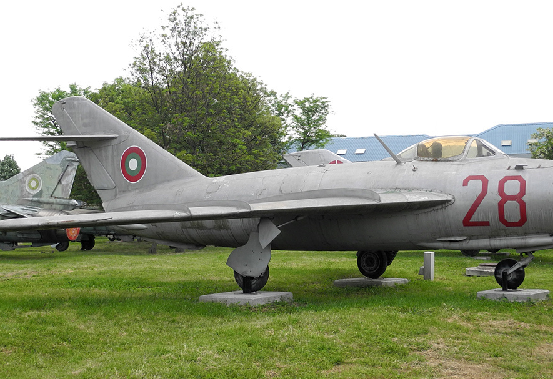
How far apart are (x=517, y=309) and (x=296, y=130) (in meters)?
32.8

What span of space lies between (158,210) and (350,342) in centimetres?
436

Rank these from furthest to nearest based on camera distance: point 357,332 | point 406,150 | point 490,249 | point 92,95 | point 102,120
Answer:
point 92,95 → point 102,120 → point 406,150 → point 490,249 → point 357,332

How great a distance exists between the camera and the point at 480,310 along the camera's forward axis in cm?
752

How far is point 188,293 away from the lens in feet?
32.5

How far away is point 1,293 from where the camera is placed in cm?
965

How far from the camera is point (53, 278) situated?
1201cm

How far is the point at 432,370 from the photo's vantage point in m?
4.89

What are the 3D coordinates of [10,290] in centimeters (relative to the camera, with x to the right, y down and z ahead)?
(-489, 186, 1001)

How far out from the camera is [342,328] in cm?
647

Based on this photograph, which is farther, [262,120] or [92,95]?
[92,95]

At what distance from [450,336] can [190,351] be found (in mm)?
2900

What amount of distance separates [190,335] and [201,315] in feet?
4.82

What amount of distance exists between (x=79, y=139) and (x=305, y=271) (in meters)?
6.07

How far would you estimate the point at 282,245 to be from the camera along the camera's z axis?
1016cm

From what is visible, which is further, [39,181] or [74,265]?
[39,181]

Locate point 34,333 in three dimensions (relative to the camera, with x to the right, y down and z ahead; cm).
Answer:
(-290, 173, 653)

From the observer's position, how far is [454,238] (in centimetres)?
855

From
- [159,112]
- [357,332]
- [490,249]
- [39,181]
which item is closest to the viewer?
[357,332]

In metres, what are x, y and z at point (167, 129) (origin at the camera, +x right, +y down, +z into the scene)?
(-5.18, -2.86, 26.10)

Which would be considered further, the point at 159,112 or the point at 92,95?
the point at 92,95

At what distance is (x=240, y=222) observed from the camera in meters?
10.0

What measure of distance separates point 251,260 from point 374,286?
289 cm
